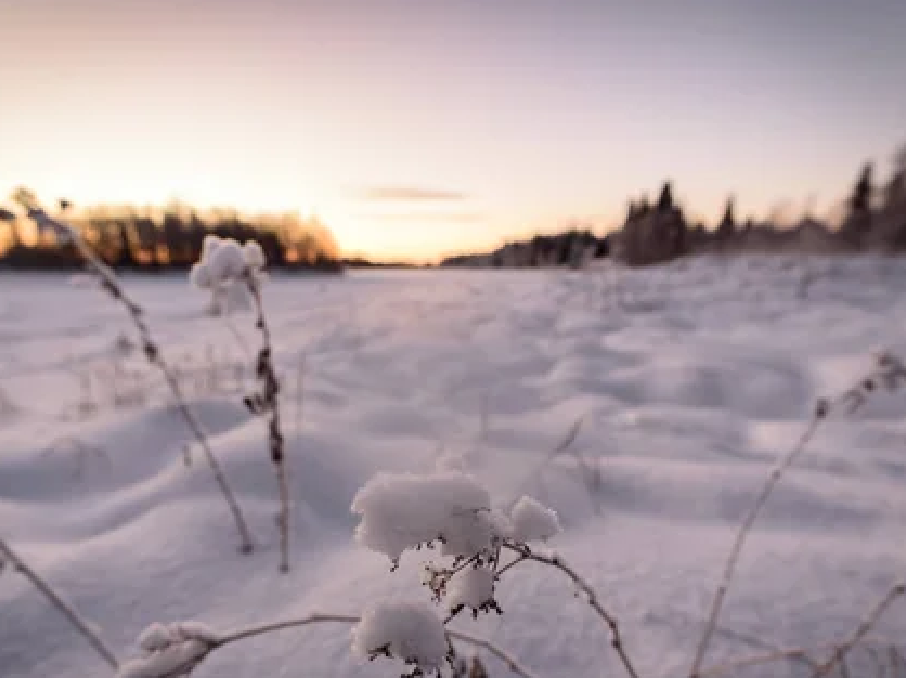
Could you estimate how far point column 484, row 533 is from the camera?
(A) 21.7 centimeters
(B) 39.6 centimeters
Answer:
A
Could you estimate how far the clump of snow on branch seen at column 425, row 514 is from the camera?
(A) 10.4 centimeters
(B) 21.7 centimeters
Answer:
B
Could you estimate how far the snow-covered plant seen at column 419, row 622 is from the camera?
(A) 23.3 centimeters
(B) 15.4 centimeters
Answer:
A
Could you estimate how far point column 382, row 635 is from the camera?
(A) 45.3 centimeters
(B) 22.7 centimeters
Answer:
B
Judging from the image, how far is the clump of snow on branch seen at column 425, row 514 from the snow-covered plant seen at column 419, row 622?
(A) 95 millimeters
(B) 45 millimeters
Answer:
B
